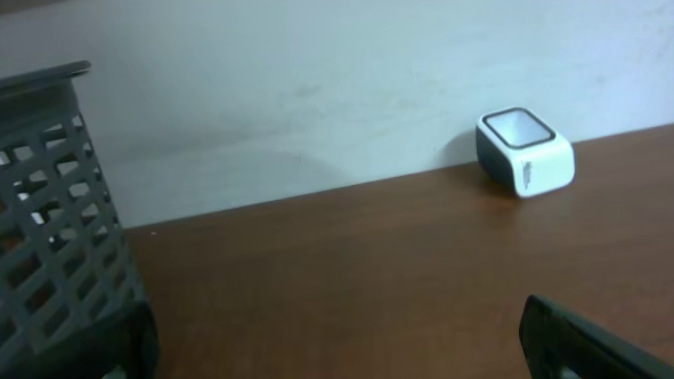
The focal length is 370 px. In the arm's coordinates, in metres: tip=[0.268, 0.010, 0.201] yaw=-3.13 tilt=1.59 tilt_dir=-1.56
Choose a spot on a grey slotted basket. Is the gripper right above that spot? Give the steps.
Grey slotted basket: at (57, 277)
Spot straight below the gripper: below the image
Gap right in the image: about -0.234 m
Gap up in the image: about 0.151 m
Image right, in the arm's axes = (cos(yaw), sin(yaw)) = (cos(-3.13), sin(-3.13)) = (-1.000, -0.012)
Image up, in the arm's axes = (-sin(yaw), cos(yaw)) = (0.012, -1.000)
Move = gap right * image right + gap up * image up = -0.234 * (-1.000, -0.012) + 0.151 * (0.012, -1.000) = (0.236, -0.148) m
New position = tip + move = (0.268, 0.010) + (0.236, -0.148) = (0.504, -0.138) m
Length of the move = sqrt(0.236^2 + (-0.148)^2) = 0.279 m
Lined up (within 0.02 m)? 0.279 >= 0.02, so no
